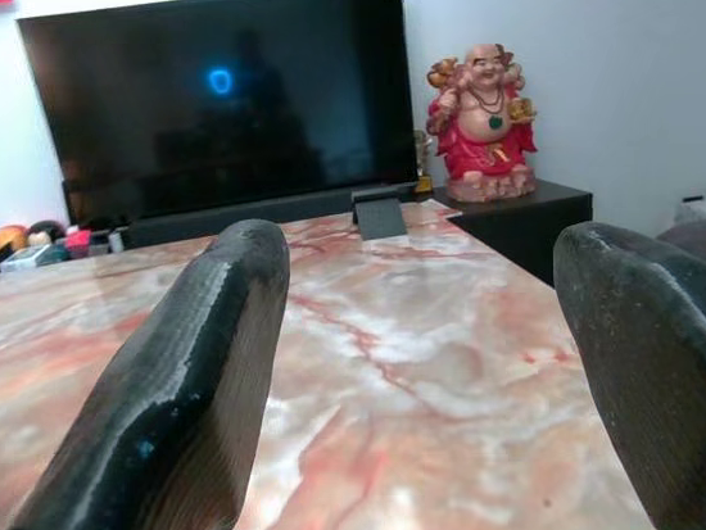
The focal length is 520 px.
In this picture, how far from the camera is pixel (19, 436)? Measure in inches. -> 14.7 in
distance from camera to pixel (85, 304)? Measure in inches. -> 25.1 in
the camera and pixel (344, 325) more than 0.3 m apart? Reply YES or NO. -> YES
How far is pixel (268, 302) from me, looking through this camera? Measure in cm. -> 8.1 cm
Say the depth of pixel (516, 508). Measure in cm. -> 25.8 cm
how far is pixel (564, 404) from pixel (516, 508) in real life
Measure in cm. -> 9.5 cm
